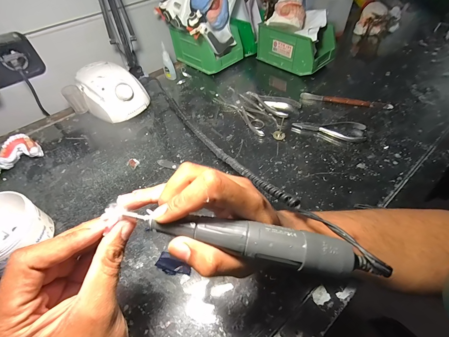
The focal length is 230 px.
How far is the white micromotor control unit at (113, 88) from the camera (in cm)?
48.4
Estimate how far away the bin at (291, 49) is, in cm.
56.9
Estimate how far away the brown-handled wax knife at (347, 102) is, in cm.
47.0
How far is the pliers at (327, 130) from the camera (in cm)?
42.7
